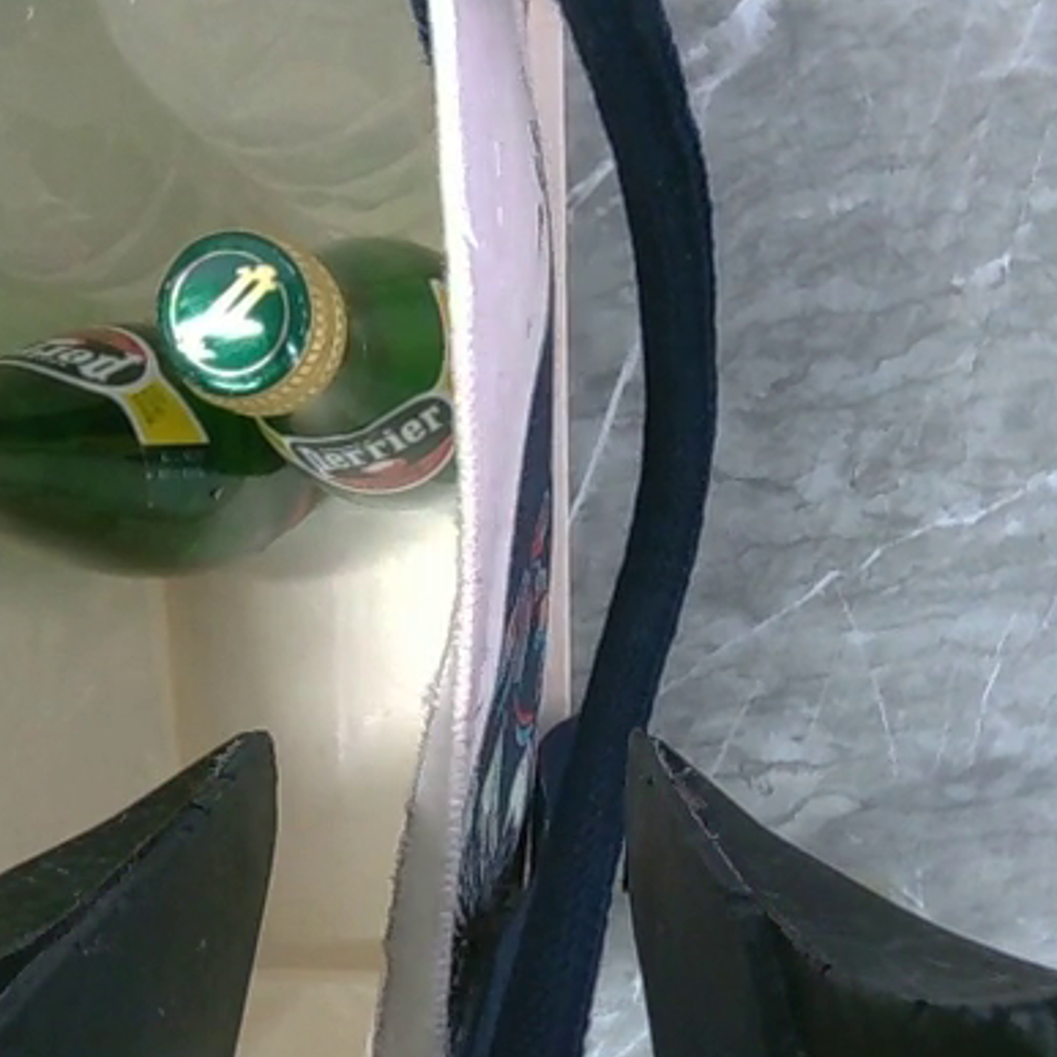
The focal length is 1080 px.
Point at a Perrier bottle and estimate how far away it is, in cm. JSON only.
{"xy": [64, 441], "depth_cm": 21.9}
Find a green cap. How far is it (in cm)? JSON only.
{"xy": [252, 312], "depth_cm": 16.3}
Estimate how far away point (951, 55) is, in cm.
31.3
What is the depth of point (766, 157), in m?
0.324
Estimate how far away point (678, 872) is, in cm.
10.5
